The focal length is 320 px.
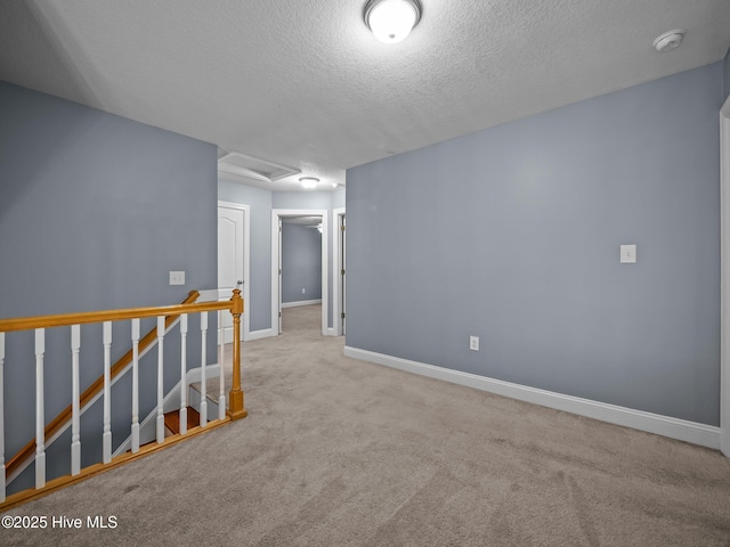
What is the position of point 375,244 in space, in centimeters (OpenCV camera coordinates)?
(13, -35, 386)

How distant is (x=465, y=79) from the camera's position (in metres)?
2.20

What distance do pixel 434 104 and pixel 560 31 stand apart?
0.93 meters

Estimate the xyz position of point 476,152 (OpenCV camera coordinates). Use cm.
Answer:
(104, -113, 303)

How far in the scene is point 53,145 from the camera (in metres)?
2.44

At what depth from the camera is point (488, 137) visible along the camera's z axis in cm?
295

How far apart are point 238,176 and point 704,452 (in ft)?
17.0

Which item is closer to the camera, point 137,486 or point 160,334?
point 137,486

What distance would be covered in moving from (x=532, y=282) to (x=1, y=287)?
12.9 ft

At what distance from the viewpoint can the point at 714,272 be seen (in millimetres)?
2020

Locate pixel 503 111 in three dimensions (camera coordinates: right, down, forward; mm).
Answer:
(1125, -1320, 2633)

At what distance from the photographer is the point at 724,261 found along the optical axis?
1940 mm

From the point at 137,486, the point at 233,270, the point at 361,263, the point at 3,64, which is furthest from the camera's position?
the point at 233,270

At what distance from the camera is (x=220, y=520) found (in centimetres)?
144

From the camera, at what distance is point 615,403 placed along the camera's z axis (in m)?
2.34

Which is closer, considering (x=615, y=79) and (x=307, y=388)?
(x=615, y=79)

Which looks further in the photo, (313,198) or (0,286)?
(313,198)

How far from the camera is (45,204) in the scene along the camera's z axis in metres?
2.41

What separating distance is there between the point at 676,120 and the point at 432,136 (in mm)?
1746

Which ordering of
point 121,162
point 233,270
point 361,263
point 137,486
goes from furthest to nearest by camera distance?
point 233,270 → point 361,263 → point 121,162 → point 137,486

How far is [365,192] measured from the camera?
3945mm

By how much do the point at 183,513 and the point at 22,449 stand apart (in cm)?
177

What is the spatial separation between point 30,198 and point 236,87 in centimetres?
170
